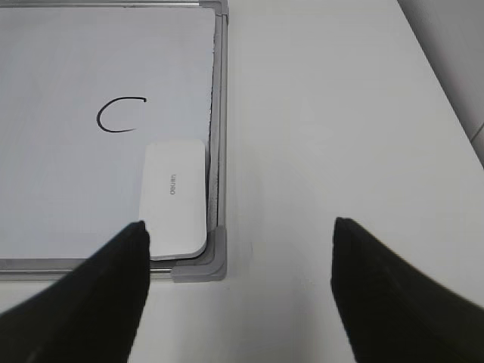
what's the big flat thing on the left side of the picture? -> a whiteboard with a grey frame
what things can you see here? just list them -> whiteboard, white block, white table, dark gripper fingers
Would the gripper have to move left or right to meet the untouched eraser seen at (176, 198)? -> left
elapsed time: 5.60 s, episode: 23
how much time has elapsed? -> 5.60 s have elapsed.
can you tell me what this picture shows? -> a grey-framed whiteboard with a black curved mark and a white block on it sits on a white table, with two dark gripper fingers at the bottom.
